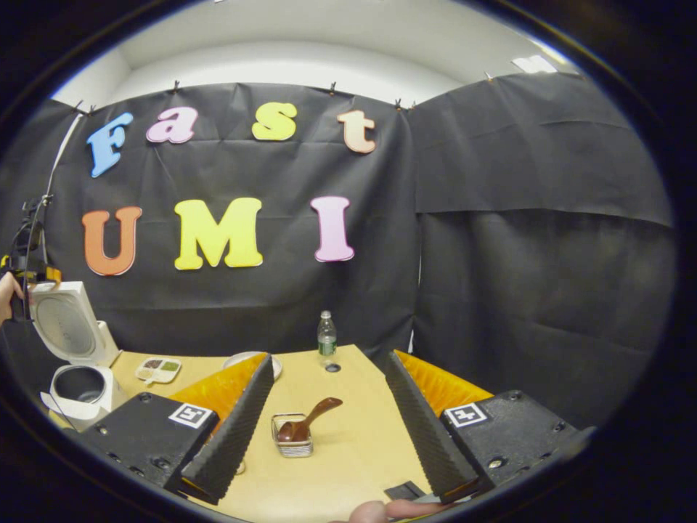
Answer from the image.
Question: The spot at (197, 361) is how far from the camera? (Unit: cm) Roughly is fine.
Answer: 64 centimetres

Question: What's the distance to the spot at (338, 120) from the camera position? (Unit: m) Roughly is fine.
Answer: 1.00 metres

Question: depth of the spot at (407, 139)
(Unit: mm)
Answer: 1142 millimetres

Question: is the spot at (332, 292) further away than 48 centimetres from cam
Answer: Yes

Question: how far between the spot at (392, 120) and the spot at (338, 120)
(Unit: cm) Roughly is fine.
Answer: 35 centimetres

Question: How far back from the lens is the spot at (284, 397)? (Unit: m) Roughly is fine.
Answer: 0.53 metres

